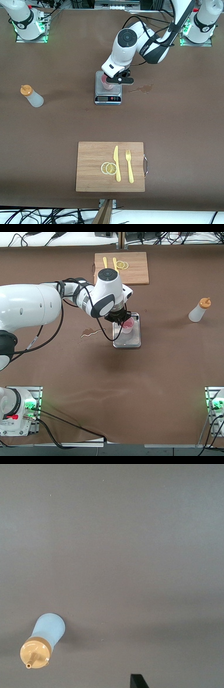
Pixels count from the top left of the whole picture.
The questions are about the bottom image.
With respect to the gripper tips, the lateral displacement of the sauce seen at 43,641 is 0.053 m to the left.
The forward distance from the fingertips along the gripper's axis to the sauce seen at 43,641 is 0.235 m.
